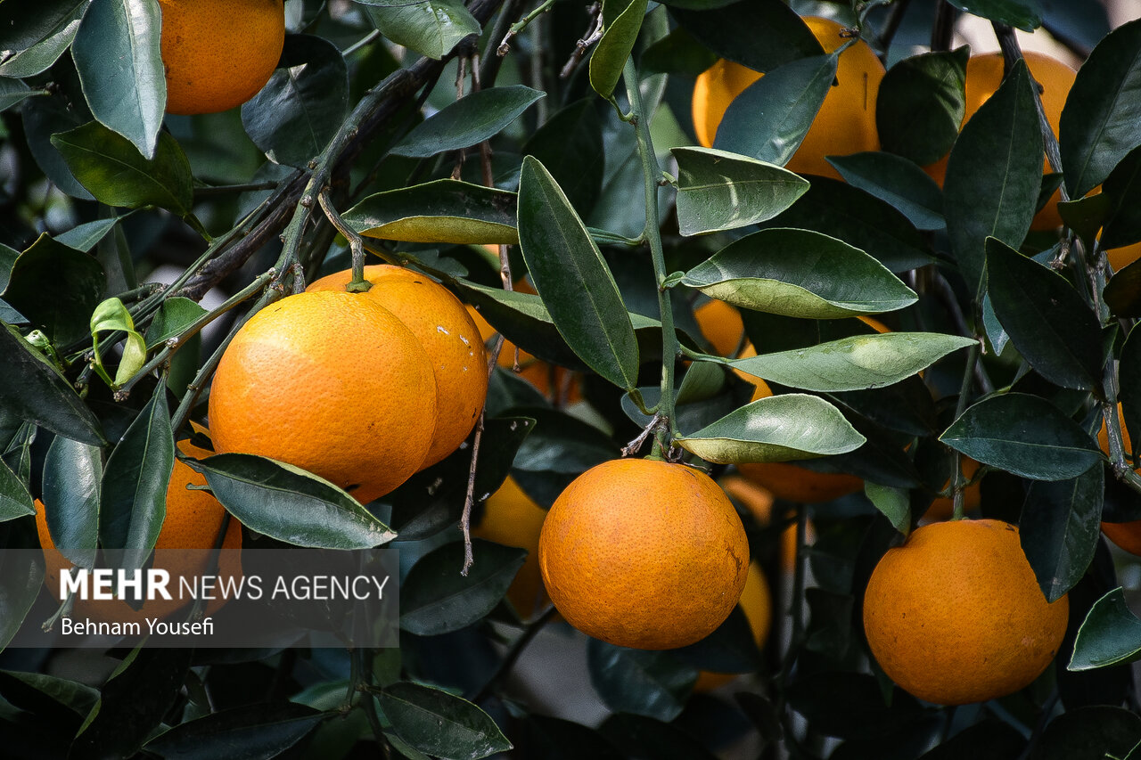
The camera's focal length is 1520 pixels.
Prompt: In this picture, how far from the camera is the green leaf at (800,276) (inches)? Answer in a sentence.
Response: From the viewpoint of this photo, the green leaf at (800,276) is 21.6 inches away.

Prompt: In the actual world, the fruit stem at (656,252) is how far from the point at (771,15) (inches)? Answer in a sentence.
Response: In the real scene, the fruit stem at (656,252) and the point at (771,15) are separated by 6.7 inches, point to point.

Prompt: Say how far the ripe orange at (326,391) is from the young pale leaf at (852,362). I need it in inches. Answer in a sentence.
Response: A string stretched from the ripe orange at (326,391) to the young pale leaf at (852,362) would measure 7.1 inches.

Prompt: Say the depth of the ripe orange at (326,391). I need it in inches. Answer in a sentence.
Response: The distance between the lens and the ripe orange at (326,391) is 19.5 inches.

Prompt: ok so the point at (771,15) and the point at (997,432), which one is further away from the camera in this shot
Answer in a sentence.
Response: As for the point at (771,15) and the point at (997,432), the farther away is the point at (771,15).

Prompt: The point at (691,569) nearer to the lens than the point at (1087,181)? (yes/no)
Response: yes

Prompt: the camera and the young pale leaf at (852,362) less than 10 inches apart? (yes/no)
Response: no

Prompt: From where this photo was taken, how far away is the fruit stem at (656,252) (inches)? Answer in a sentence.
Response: From the lens, the fruit stem at (656,252) is about 22.2 inches away.

